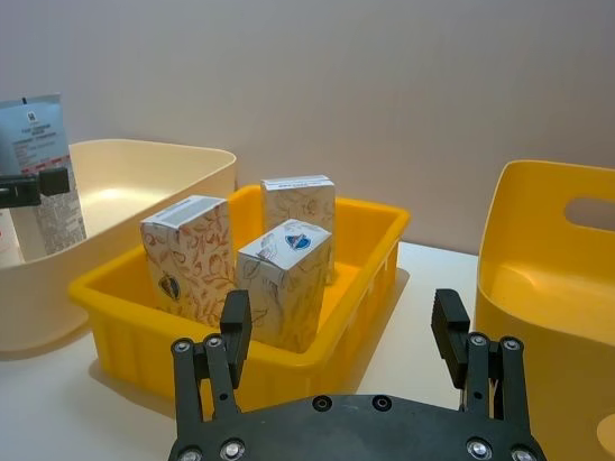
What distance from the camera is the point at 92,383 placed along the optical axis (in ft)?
1.021

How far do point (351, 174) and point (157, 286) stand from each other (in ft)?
0.899

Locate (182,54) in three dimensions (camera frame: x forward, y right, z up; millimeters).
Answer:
(549, -157, 222)

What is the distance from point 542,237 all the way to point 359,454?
1.312 feet

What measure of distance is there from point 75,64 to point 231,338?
62.8 centimetres

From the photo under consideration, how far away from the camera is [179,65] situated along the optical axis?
0.557 meters

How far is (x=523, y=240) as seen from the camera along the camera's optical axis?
1.450ft

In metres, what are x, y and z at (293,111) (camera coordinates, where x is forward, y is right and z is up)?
(0.519, -0.016, 0.141)

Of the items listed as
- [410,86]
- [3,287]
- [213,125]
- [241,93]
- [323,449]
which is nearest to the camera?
[323,449]

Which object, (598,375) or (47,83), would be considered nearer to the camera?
(598,375)

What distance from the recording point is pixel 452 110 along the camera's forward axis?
44.7cm

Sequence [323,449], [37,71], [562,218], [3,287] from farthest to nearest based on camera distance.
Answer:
[37,71]
[562,218]
[3,287]
[323,449]

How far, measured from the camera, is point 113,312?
26.6 centimetres

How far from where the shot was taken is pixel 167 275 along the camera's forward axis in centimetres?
31.9

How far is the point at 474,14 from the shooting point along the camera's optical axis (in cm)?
40.6

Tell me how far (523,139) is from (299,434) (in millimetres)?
412

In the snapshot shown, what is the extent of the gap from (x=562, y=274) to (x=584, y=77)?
19.0 cm

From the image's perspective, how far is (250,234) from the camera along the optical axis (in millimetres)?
483

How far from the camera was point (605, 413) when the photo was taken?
7.20 inches

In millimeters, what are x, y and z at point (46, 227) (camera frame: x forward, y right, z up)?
(380, -224, 3)

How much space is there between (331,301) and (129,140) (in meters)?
0.399

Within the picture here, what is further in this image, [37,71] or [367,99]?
[37,71]

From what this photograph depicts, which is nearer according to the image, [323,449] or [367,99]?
[323,449]
